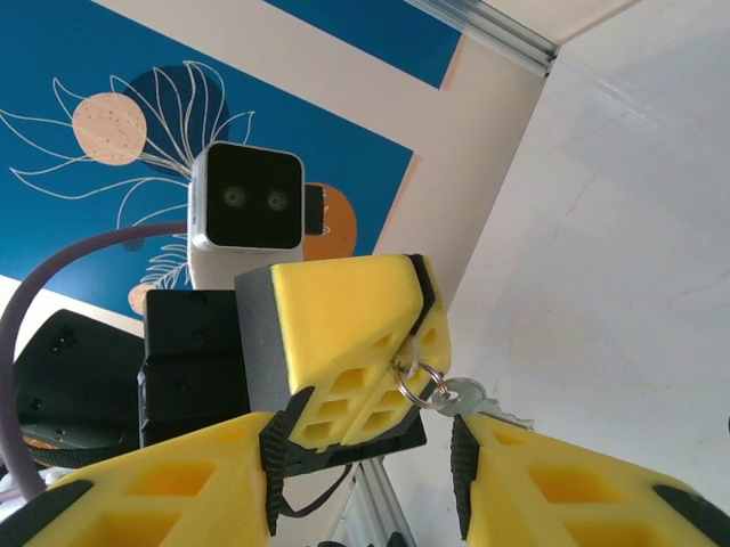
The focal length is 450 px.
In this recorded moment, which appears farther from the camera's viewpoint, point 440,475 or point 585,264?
point 440,475

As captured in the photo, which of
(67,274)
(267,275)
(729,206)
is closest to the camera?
(267,275)

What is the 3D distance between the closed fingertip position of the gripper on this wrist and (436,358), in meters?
0.035

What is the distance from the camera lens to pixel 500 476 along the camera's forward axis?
0.216 ft

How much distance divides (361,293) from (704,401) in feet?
0.990

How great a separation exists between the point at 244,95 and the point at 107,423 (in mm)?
585

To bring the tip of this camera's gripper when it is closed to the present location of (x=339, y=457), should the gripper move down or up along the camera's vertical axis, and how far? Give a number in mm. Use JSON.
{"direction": "down", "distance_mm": 29}

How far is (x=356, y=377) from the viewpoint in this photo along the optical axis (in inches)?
4.59

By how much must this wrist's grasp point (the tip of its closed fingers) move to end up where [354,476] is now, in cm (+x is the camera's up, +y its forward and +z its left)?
(-33.1, 70.5, 1.7)

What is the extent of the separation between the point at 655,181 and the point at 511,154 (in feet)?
1.265

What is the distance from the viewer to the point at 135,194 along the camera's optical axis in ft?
2.168

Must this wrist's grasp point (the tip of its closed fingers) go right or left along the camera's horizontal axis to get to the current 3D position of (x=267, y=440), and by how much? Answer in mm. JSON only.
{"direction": "left", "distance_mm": 19}

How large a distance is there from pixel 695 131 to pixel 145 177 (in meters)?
0.669

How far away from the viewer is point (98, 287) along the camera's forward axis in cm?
67.4

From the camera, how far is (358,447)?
15.7cm

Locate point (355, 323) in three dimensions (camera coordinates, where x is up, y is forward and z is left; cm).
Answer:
(-1.2, 10.6, 0.2)

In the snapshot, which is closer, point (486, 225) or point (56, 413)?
point (56, 413)

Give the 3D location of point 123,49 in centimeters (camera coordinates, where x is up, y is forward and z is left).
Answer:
(32.0, 63.4, 34.2)

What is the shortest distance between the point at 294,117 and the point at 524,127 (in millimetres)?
388

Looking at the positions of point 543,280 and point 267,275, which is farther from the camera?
point 543,280

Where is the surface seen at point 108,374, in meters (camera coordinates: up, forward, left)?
(-0.046, 0.201, 0.115)

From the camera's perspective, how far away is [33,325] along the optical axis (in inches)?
26.09

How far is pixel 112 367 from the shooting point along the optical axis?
0.664ft

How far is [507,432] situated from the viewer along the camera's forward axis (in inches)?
3.18

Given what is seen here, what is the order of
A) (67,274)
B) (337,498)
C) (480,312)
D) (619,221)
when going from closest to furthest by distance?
(619,221) → (480,312) → (67,274) → (337,498)

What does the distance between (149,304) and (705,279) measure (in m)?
0.364

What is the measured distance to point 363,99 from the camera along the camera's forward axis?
2.319 ft
